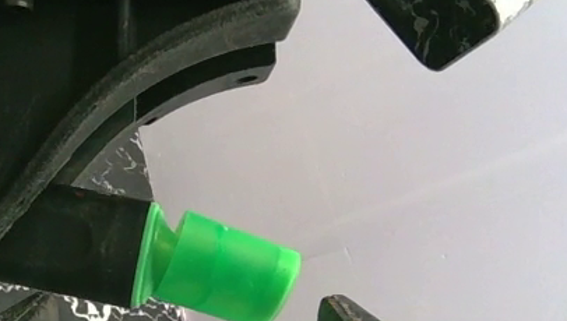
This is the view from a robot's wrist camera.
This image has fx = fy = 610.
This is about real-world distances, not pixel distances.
The direct distance between pixel (260, 292) and pixel (340, 134) works out to 66.4cm.
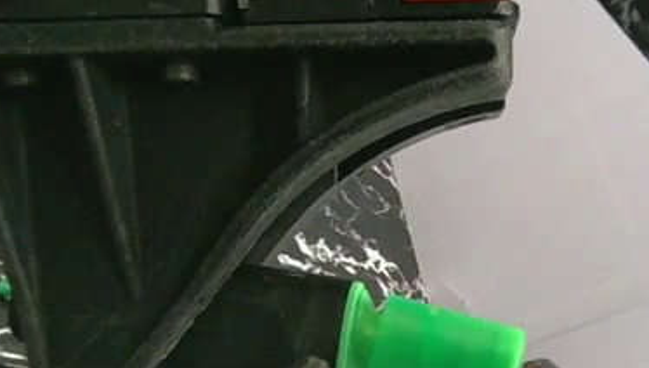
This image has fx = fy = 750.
The direct distance between pixel (99, 26) and pixel (511, 7) works out to 7.0cm.
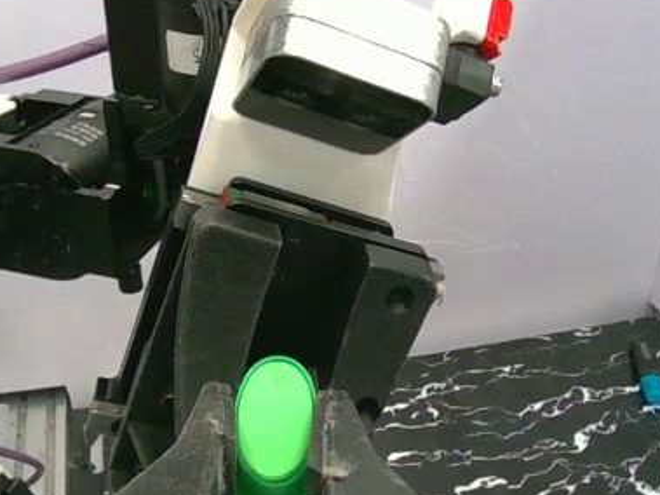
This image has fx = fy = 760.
The direct distance between pixel (258, 60) and pixel (23, 455) works out to 63.5cm.
